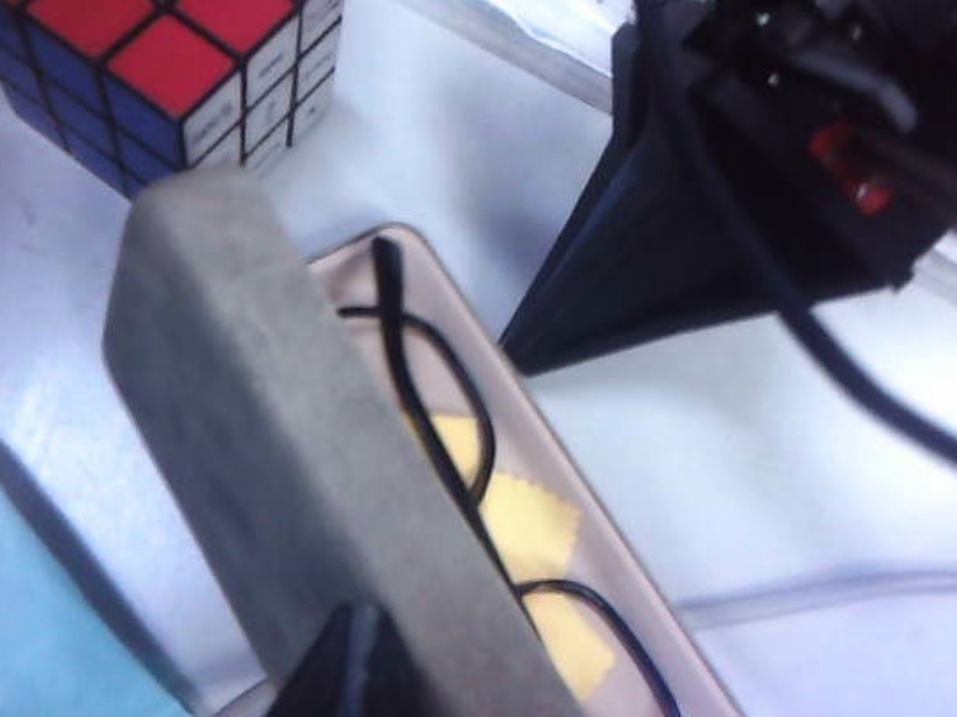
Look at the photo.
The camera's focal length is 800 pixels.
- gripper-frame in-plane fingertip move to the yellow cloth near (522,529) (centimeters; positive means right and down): 3, 6
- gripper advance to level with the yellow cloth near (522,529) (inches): 3
